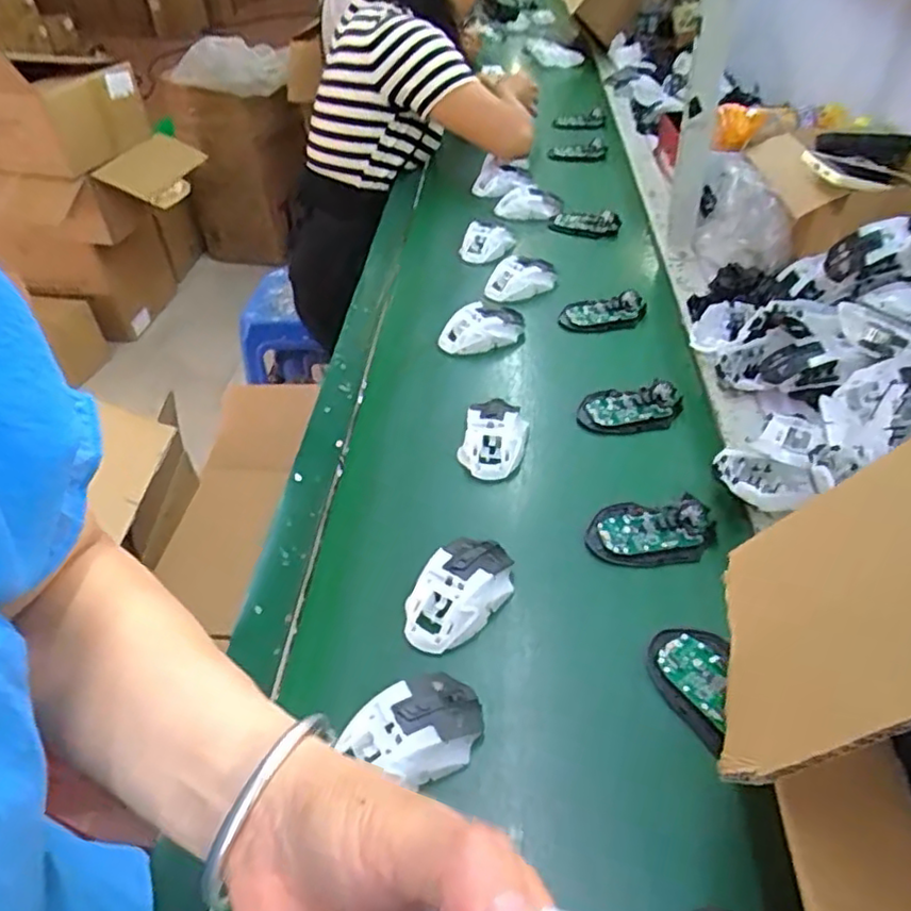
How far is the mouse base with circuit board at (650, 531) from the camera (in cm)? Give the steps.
Edges: (584, 540), (715, 525)
Physical span ≈ 12.1 cm
Span in pixels = √((715 - 584)² + (540 - 525)²) = 132 px
Focal length ≈ 690 px
Distance from the camera = focal length × physical span / span in pixels = 690 × 12.1 / 132 = 63.2 cm
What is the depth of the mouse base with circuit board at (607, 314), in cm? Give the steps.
Edges: (559, 325), (646, 305)
Physical span ≈ 12.0 cm
Span in pixels = √((646 - 559)² + (325 - 305)²) = 89 px
Distance from the camera = focal length × physical span / span in pixels = 690 × 12.0 / 89 = 93.0 cm
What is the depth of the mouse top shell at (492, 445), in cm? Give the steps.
Edges: (492, 399), (492, 482)
Physical span ≈ 8.9 cm
Span in pixels = 482 - 399 = 83 px
Distance from the camera = focal length × physical span / span in pixels = 690 × 8.9 / 83 = 74.0 cm
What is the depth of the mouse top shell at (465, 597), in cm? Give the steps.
Edges: (499, 545), (410, 645)
Physical span ≈ 11.5 cm
Span in pixels = √((499 - 410)² + (645 - 545)²) = 134 px
Distance from the camera = focal length × physical span / span in pixels = 690 × 11.5 / 134 = 59.2 cm
